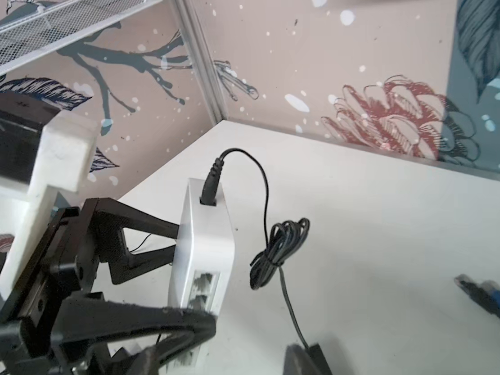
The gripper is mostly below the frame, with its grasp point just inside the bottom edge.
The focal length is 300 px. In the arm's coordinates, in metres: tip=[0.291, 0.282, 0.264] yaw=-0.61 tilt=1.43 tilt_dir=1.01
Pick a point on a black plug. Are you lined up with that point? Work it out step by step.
Black plug: pixel (209, 191)
Spot straight below the gripper: below the image
Offset right in the image ≈ -0.008 m
Offset up in the image ≈ 0.095 m
Image right, in the arm's axes = (cos(yaw), sin(yaw)) = (cos(-0.61), sin(-0.61)) = (0.820, -0.573)
Image up, in the arm's axes = (-sin(yaw), cos(yaw)) = (0.573, 0.820)
Move = offset right · image right + offset up · image up = -0.008 · (0.820, -0.573) + 0.095 · (0.573, 0.820) = (0.048, 0.082) m
Target = tip + move = (0.291, 0.282) + (0.048, 0.082) = (0.339, 0.364) m
Distance to move = √(0.048² + 0.082²) = 0.095 m
Lined up (within 0.02 m)? 0.095 ≥ 0.02, so no
